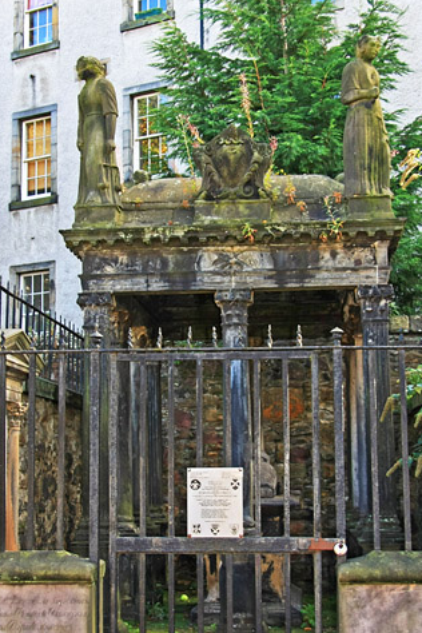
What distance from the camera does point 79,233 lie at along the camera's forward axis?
328 inches

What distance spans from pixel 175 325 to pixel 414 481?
3.92m

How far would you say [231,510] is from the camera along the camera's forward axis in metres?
4.93

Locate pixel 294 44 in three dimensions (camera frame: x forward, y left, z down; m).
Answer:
(13.43, -1.34, -4.35)

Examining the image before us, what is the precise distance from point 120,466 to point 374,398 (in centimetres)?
445

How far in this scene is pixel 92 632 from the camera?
15.4ft

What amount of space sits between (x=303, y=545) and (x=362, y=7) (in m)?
14.1

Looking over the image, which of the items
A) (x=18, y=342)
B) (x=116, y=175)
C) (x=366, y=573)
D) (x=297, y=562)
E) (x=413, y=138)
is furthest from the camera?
(x=413, y=138)

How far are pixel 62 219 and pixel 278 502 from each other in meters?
12.2

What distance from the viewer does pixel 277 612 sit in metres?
7.88

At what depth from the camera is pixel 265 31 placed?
526 inches

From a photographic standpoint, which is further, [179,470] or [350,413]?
[179,470]

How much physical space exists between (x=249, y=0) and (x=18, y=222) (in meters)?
8.37

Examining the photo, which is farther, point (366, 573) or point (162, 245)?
point (162, 245)

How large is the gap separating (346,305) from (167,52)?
633 cm

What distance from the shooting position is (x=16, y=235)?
64.3 ft

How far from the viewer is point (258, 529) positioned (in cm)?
485

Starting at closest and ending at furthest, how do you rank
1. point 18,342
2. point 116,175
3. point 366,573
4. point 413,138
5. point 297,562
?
point 366,573, point 18,342, point 116,175, point 297,562, point 413,138

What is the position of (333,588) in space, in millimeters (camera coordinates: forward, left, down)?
(9773, -1461, 3248)

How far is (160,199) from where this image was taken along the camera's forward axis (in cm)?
885

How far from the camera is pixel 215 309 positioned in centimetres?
1052

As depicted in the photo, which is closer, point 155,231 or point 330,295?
point 155,231

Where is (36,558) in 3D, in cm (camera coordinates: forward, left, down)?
(475, 101, 140)
